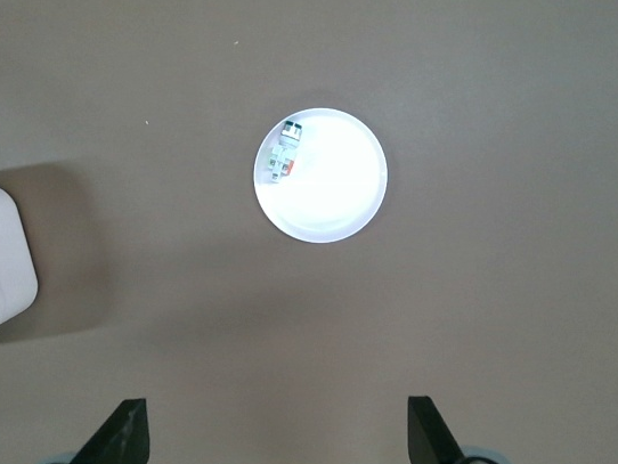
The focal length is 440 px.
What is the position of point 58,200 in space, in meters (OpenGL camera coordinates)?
(-0.369, 0.047, -0.646)

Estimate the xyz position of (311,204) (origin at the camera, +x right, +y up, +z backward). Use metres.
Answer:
(0.004, 0.039, -0.631)

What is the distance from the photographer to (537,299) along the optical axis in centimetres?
63.9

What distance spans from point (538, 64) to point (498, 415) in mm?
512

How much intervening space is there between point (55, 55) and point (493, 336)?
0.747 m

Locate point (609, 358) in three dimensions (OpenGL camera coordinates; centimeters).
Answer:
(44.7, -18.9, -64.7)

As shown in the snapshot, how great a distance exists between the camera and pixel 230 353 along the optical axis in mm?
667

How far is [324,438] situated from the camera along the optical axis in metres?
0.681

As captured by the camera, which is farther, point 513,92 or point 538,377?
point 538,377

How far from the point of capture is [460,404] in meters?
0.665

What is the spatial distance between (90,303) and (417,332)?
1.630 feet

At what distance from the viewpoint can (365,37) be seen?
0.600 meters

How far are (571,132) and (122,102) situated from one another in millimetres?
626

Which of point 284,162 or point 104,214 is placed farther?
point 104,214

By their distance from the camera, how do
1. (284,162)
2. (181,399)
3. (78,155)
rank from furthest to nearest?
(181,399), (78,155), (284,162)

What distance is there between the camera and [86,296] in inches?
26.13

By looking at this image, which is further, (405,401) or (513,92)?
(405,401)

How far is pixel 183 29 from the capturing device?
60.8cm

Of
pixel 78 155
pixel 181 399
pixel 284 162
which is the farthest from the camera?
pixel 181 399

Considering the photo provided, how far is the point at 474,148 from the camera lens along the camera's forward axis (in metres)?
0.615

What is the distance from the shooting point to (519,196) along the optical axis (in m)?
0.621

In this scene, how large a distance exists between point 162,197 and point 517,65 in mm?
524

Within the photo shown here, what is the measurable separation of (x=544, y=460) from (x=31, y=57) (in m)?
0.968
